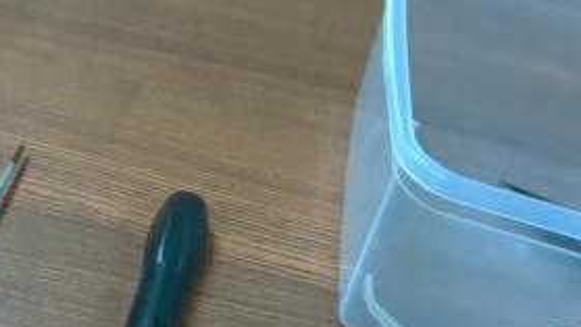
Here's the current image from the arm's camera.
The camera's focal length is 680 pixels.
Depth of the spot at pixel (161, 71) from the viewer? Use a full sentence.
The distance between the lens and the spot at pixel (161, 71) is 36.5 cm.

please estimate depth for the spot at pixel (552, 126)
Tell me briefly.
The spot at pixel (552, 126) sits 38.0 cm from the camera.

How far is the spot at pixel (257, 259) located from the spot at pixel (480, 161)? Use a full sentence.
From the spot at pixel (257, 259) to the spot at pixel (480, 161) it is 15.1 cm.

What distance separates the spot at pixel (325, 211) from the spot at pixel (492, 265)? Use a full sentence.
The spot at pixel (492, 265) lies at a distance from the spot at pixel (325, 211) of about 11.1 cm.

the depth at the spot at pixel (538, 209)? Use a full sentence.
The estimated depth of the spot at pixel (538, 209) from the camera is 20.6 cm.

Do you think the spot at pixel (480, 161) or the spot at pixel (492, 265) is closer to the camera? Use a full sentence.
Between the spot at pixel (480, 161) and the spot at pixel (492, 265), the lens is nearest to the spot at pixel (492, 265).

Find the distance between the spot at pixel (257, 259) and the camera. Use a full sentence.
The spot at pixel (257, 259) is at a depth of 28.9 cm.

